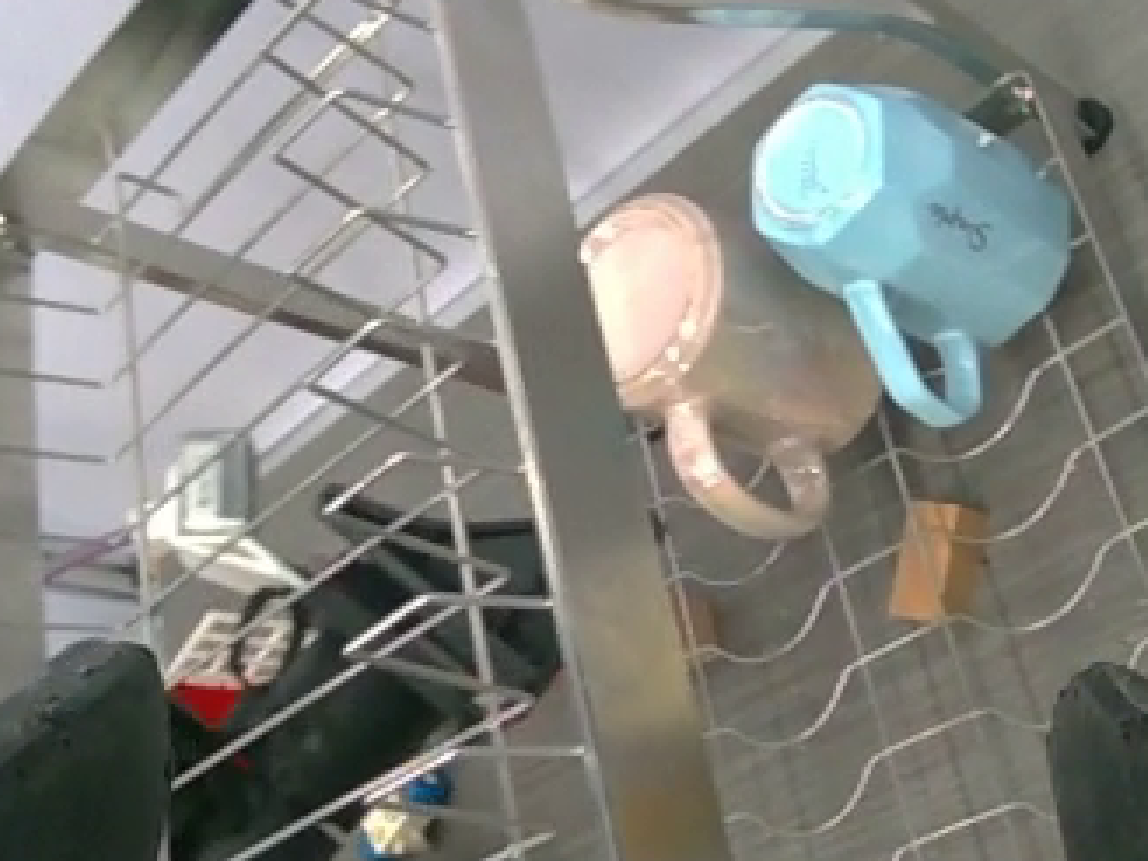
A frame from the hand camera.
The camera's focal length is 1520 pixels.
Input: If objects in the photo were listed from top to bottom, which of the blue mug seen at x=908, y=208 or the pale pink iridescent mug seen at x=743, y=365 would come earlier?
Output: The blue mug.
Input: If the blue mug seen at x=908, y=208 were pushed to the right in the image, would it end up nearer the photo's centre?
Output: No.
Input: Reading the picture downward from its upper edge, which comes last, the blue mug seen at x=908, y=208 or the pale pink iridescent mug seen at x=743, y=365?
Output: The pale pink iridescent mug.
